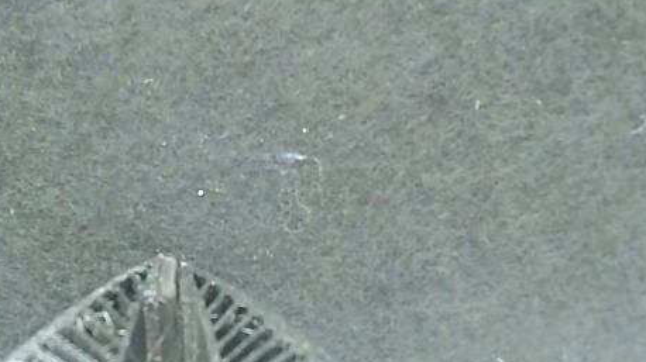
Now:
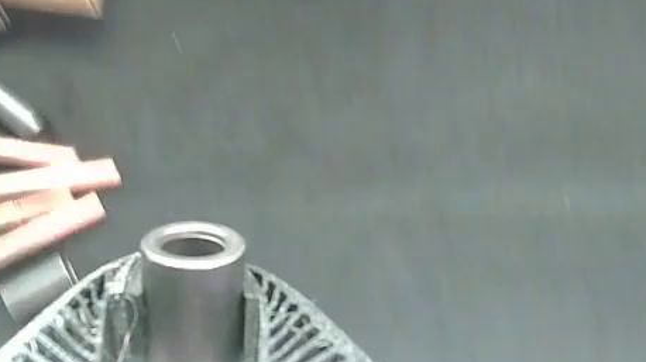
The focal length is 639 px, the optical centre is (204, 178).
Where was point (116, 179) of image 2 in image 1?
out of view
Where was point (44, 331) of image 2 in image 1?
on the gripper
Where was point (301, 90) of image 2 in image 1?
out of view
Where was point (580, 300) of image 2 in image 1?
out of view
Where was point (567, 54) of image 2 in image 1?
out of view
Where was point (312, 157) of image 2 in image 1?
out of view
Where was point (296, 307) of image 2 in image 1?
on the gripper
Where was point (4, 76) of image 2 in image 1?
out of view
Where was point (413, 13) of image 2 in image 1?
out of view
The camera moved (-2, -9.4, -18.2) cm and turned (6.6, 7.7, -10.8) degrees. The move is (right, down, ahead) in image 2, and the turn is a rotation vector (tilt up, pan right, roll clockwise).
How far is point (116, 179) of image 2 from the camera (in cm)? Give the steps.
Match in image 1: out of view, so can't triangulate
Estimated depth ≈ 33.8 cm
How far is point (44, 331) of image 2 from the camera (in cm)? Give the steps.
Match in image 1: it moves with the camera, so can't triangulate
Estimated depth ≈ 10.7 cm
